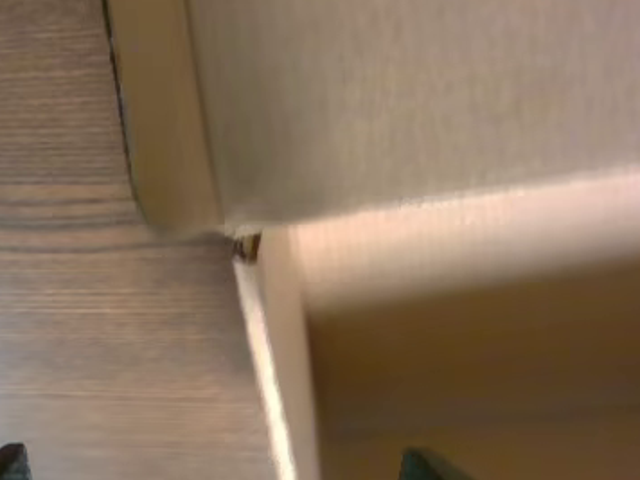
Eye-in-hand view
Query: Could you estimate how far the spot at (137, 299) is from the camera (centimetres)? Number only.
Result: 23.0
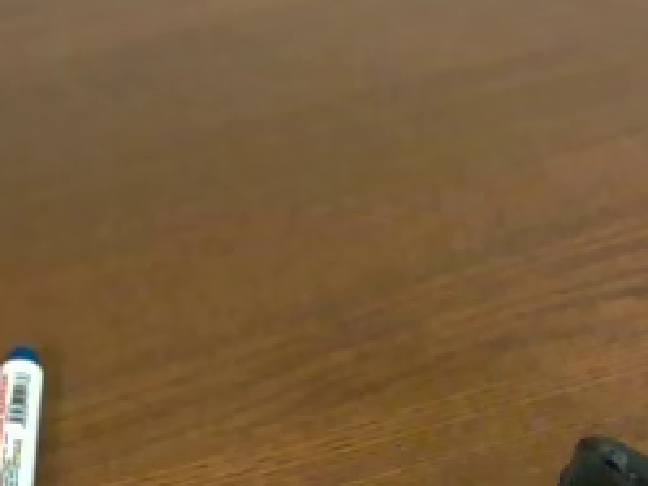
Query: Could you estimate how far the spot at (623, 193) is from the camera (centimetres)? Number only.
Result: 36.8
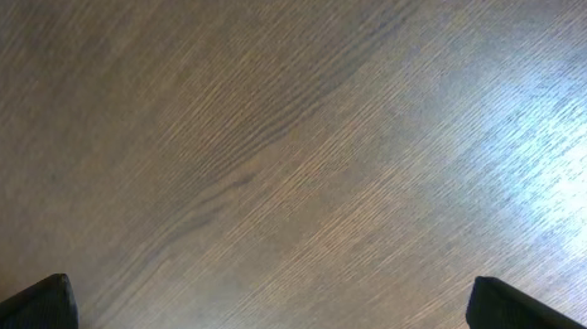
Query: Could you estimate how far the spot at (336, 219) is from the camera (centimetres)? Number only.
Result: 32.9
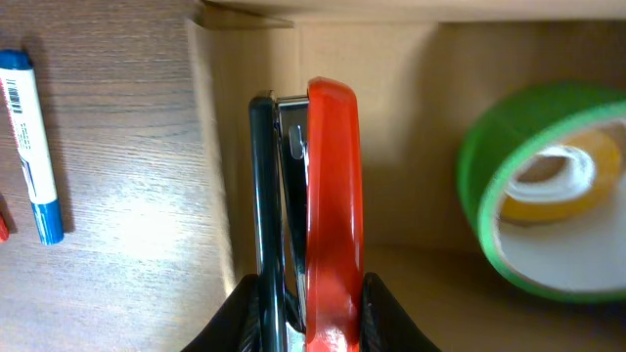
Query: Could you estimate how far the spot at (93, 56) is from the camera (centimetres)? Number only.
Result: 18.2
